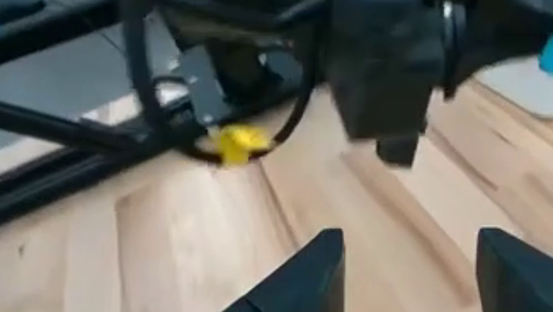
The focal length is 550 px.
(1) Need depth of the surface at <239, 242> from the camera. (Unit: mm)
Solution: ~440 mm
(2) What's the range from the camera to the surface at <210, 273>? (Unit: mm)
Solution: ~424 mm
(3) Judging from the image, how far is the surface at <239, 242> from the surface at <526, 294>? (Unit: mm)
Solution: ~370 mm
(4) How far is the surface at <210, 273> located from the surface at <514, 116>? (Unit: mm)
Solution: ~277 mm
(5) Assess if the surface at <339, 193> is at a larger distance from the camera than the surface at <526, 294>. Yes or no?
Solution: Yes
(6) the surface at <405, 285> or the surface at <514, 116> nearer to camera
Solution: The surface at <405, 285>
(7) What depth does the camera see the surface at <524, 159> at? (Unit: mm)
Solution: ~398 mm
